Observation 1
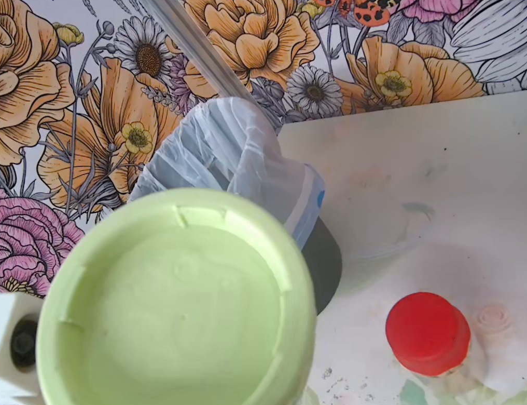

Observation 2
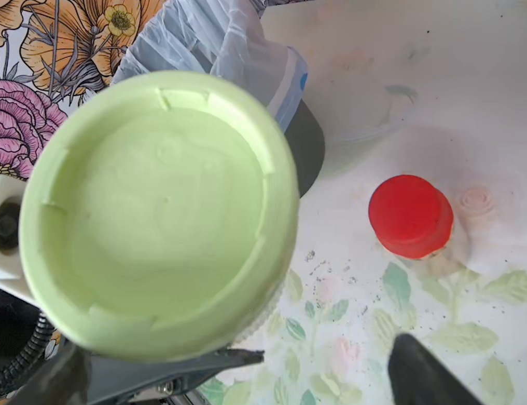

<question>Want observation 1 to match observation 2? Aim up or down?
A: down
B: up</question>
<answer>A</answer>
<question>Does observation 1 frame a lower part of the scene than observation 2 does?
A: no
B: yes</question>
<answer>A</answer>
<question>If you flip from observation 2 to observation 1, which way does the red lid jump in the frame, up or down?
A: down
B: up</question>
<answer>A</answer>
